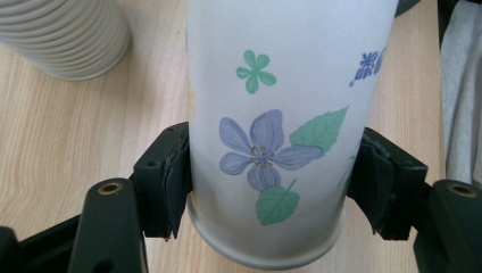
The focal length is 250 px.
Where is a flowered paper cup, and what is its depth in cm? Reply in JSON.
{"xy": [285, 55], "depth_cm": 5.3}
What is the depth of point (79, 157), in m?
0.166
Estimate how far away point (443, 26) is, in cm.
23.2
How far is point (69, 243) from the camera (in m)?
0.062
